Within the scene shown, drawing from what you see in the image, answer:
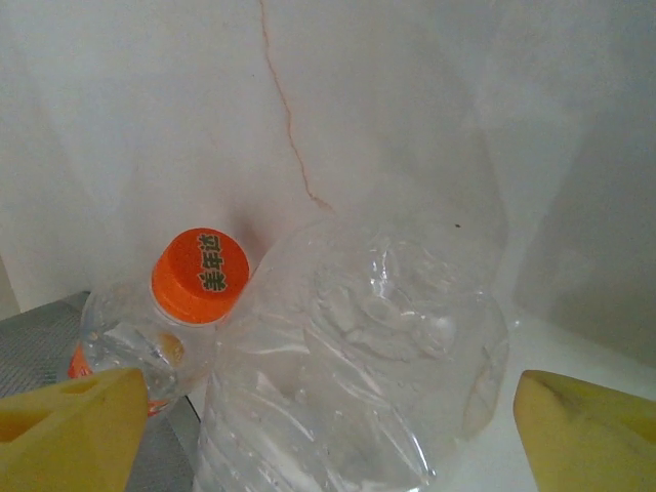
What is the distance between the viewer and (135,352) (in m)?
0.14

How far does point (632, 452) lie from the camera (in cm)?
6.1

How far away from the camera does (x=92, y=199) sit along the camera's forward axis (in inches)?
9.38

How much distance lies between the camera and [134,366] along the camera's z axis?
5.48 inches

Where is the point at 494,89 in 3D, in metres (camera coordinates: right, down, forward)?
(0.036, -0.034, 0.087)

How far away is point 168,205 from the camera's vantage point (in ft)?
0.61

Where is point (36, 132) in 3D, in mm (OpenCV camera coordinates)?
(-185, -72, 254)

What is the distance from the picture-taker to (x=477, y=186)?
97 mm

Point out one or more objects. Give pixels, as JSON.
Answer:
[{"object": "crumpled clear bottle", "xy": [359, 339]}]

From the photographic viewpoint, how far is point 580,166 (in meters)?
0.08

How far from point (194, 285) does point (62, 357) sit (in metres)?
0.17

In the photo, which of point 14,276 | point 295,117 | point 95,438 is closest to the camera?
point 95,438

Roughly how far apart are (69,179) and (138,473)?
0.601 ft

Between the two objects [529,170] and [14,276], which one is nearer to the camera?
[529,170]

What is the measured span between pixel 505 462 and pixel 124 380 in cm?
11.2

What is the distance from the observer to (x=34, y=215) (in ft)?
1.05

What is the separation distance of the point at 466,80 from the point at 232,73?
0.08 metres
